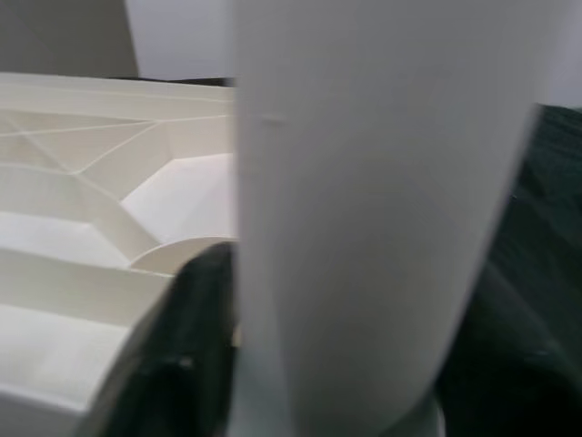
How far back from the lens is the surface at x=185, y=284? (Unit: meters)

0.068

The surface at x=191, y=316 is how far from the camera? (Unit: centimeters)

6.2

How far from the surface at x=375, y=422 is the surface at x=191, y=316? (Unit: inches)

1.4

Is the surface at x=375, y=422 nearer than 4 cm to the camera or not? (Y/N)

N.

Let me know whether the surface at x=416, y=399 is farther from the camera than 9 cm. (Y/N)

N.

